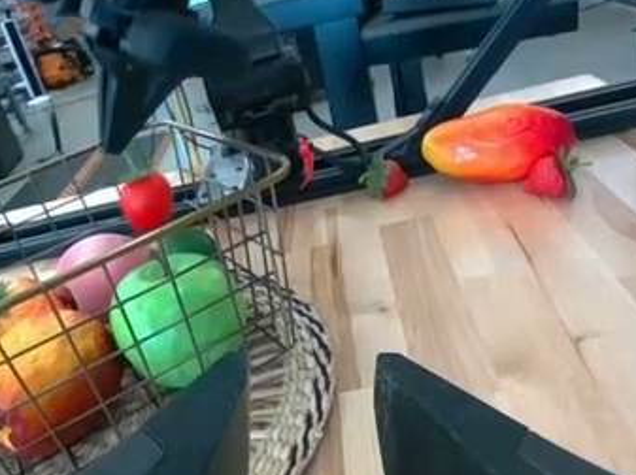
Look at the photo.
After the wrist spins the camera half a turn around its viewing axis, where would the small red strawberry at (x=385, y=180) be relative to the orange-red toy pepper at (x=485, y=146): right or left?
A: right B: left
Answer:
A
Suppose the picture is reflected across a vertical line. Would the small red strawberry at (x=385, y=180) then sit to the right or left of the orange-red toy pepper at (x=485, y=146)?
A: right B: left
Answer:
A
